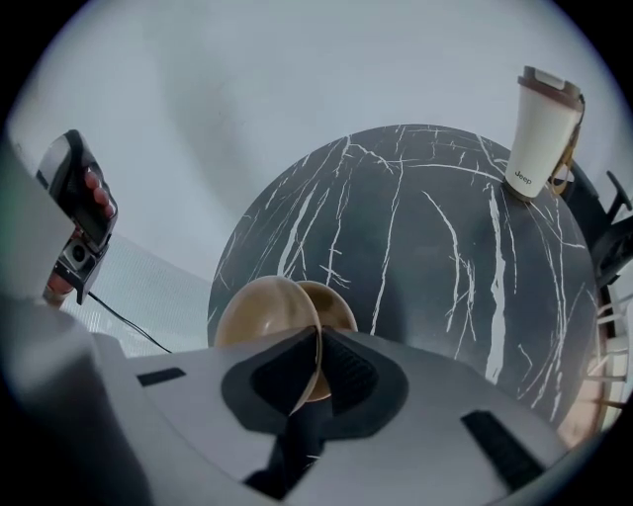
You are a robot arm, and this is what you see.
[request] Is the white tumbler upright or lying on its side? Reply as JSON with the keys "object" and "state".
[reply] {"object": "white tumbler", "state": "upright"}
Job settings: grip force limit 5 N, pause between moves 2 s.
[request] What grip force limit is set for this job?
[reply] The grip force limit is 5 N.
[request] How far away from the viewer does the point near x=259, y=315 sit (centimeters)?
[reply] 13.9 cm.
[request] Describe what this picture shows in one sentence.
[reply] A gripper at the bottom of a wide-angle view is at a tan bowl-like item over a round dark table with white marbled streaks, with a white tumbler on the table and a hand holding a black device at the left.
